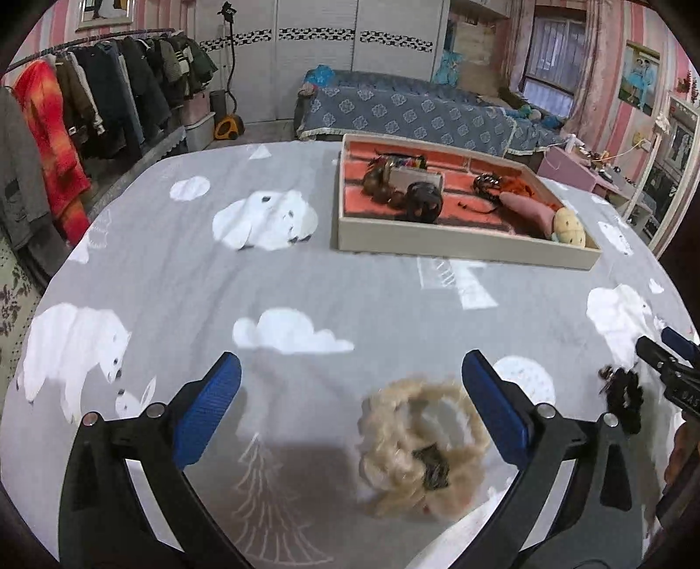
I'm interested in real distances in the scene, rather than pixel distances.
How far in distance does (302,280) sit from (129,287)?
0.543 ft

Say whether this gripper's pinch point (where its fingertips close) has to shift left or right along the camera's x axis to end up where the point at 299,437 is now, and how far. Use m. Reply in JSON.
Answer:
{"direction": "left", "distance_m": 0.028}

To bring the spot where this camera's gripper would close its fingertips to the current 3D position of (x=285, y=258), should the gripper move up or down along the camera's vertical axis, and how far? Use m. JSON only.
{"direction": "up", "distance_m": 0.052}

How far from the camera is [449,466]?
0.358 feet

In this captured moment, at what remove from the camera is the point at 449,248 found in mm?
235

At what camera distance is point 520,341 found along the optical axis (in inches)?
7.24

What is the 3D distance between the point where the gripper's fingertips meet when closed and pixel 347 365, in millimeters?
42

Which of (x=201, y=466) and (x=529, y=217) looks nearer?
(x=201, y=466)

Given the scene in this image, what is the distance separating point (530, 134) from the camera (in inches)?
53.82

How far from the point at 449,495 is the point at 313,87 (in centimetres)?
253.6

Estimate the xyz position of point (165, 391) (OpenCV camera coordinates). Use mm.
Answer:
(-121, 74, 136)

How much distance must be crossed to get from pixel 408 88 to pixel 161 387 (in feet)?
10.96

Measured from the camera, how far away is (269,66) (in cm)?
239.7

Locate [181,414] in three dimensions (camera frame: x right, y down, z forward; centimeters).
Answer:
(-5.1, 4.1, 6.3)

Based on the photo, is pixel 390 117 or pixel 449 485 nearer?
pixel 449 485

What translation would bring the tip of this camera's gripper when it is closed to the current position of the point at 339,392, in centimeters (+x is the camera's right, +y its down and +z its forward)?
(-0.6, 3.4, 2.3)

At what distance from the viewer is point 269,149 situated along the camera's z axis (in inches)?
15.34

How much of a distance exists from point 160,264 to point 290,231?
0.13 meters

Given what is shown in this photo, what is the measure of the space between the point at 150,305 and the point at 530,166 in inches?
87.94

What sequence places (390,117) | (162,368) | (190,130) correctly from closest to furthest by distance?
(162,368), (390,117), (190,130)

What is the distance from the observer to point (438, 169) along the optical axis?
38.7 cm

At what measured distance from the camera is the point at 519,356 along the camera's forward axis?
0.17 m

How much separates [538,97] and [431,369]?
380.7 cm

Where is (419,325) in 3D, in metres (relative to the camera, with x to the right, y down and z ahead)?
(0.051, 0.034, 0.192)

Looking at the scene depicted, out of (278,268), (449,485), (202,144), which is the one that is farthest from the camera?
(202,144)

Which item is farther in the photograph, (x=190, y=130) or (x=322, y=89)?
(x=190, y=130)

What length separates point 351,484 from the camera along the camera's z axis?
11.5 centimetres
